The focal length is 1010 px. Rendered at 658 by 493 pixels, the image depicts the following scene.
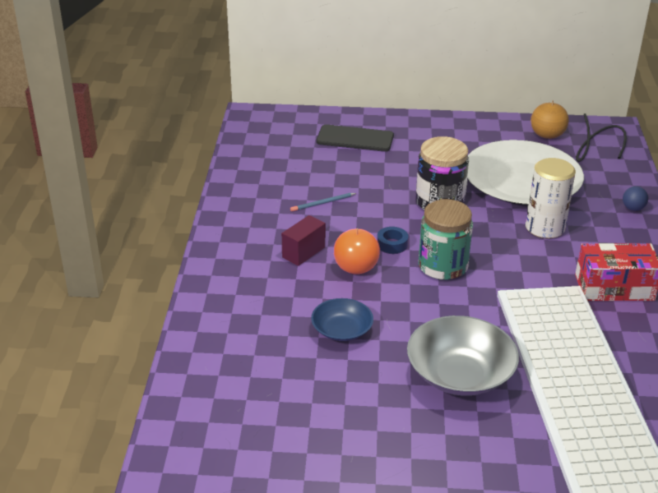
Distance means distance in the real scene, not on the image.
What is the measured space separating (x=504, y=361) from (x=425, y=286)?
21.6 centimetres

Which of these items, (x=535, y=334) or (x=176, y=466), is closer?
(x=176, y=466)

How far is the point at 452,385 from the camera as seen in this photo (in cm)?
138.8

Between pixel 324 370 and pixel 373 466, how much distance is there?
18.6 cm

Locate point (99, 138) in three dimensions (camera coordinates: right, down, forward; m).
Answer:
(-0.858, -0.405, 3.767)

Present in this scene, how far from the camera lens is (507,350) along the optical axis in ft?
4.618

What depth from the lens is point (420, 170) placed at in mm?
1697

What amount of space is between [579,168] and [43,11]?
4.585 feet

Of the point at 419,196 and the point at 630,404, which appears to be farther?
the point at 419,196

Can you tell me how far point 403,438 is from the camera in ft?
4.313

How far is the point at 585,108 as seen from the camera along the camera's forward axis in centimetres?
213.4

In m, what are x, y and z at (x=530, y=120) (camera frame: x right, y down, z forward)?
(0.388, -0.242, 1.931)

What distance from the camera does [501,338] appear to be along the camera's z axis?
1.422m

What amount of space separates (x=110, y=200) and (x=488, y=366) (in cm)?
225.9

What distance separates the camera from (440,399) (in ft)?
4.501

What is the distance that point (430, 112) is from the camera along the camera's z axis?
2014mm

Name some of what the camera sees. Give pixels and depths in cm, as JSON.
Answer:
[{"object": "box", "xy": [618, 271], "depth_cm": 151.0}]
